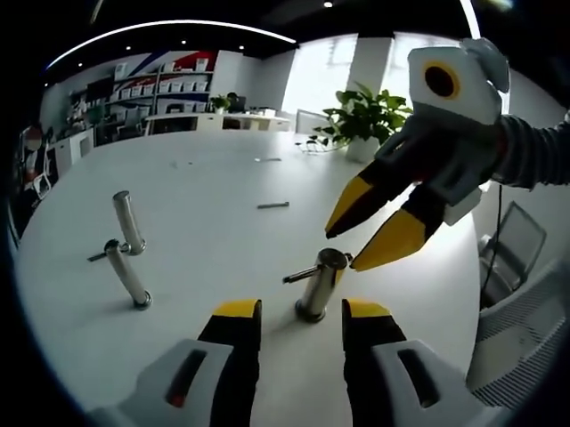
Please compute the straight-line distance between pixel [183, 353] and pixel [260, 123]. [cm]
350.7
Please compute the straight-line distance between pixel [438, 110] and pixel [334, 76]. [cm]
359.0
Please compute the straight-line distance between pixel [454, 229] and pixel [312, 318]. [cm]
48.7
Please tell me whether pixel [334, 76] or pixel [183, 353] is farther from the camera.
pixel [334, 76]
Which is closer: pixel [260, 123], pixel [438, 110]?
pixel [438, 110]
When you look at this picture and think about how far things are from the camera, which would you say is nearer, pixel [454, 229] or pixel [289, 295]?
pixel [289, 295]
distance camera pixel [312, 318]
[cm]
13.9
